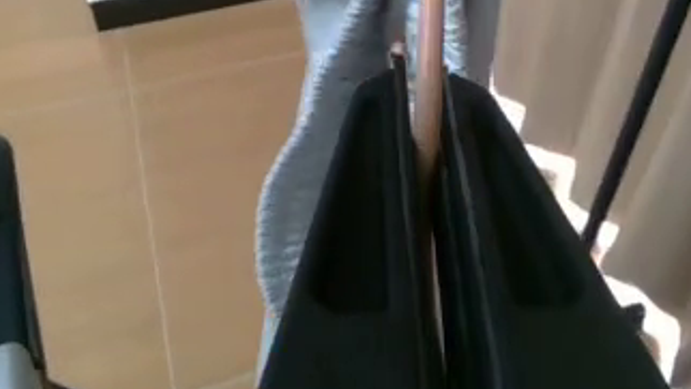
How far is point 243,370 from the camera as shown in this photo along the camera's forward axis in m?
1.206

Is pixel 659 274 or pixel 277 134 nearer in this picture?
pixel 659 274

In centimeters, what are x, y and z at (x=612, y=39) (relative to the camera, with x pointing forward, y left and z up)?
(107.2, -42.5, 24.5)

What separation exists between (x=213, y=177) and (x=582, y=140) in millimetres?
746

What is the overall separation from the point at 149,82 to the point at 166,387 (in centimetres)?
79.2

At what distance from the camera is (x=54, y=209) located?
4.768 feet

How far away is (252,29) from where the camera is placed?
5.869 feet

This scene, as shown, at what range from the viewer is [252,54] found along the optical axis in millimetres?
1724

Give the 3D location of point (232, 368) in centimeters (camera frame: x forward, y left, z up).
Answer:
(120.4, 18.6, -28.6)

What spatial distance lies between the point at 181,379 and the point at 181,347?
0.060m

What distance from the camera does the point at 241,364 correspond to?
1209mm

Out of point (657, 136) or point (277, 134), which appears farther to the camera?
point (277, 134)

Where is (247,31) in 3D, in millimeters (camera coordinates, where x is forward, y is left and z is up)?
(1784, 251, 425)

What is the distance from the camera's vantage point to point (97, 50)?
1783 millimetres

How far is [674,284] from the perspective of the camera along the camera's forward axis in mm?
1099

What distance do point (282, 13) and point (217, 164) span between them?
53.4 cm

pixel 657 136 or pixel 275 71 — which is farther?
pixel 275 71

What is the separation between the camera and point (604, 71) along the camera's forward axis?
1.115 metres

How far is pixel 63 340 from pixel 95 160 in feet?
1.423

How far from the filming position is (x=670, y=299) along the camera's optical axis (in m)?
1.121

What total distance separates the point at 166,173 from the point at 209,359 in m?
0.455
